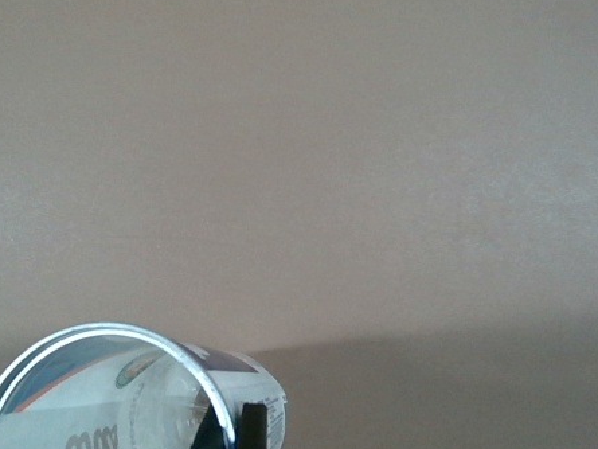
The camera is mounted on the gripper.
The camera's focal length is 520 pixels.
[request] Is the surface at [65, 125] located more distant from the camera compared to the surface at [239, 386]? Format: JSON
[reply] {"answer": true}
[request] dist the surface at [78, 312] to the surface at [65, 125]? Measure in meters. Format: JSON
[reply] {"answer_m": 0.127}
[request] Next, the distance between the surface at [239, 386] and the surface at [114, 262]. Measure in meters. Format: JSON
[reply] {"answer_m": 0.196}
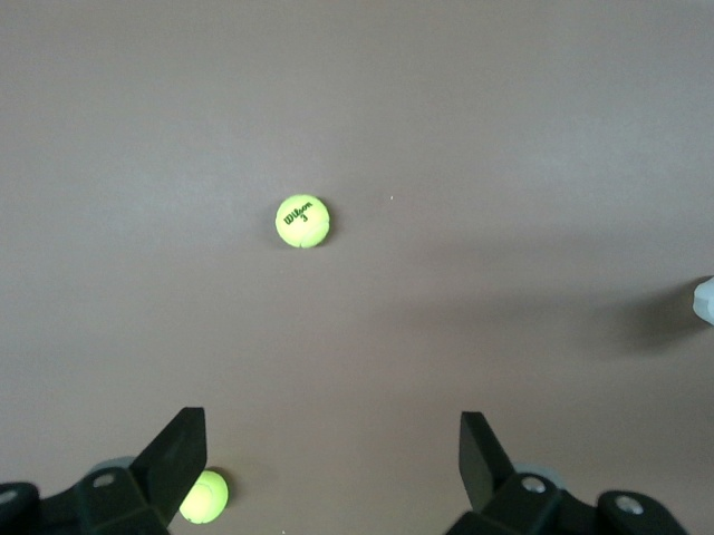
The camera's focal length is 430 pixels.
[request] Is the surface at [165, 37] located more distant from the camera compared to the surface at [446, 505]? Format: JSON
[reply] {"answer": false}
[request] dist the surface at [515, 399] to the surface at [446, 505]? Measure in meters. Format: JSON
[reply] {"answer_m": 0.194}
[request] Next, the distance between the surface at [57, 358] and the surface at [283, 138]. Measure in meters. Format: JSON
[reply] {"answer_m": 0.452}
